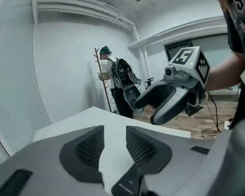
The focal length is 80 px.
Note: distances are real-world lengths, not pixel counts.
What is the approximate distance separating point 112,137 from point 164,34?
2.93 meters

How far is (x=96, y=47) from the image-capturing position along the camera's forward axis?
172.6 cm

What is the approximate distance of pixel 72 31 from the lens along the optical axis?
4.012ft

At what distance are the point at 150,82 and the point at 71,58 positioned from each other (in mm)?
2334

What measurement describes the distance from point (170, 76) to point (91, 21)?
276.4 cm

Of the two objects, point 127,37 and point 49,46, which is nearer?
point 49,46

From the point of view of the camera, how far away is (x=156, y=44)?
2283 mm

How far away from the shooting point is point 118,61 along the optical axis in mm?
1033

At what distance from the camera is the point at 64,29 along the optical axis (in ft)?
3.53

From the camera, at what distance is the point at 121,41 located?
2310mm

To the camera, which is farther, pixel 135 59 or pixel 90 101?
pixel 135 59

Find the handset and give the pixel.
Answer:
(127,189)

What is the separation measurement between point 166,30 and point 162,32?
0.14 metres

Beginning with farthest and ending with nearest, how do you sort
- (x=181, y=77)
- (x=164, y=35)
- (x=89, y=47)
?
(x=164, y=35) > (x=89, y=47) > (x=181, y=77)

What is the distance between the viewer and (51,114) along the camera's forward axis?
115.9 cm

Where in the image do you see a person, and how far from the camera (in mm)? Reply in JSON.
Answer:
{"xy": [107, 63], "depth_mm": 1125}

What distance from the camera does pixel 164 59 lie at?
7.568 ft

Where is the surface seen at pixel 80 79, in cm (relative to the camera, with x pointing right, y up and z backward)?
(-95.4, 41.9, -155.2)

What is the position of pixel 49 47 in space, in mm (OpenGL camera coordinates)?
(-1514, 1023, -974)
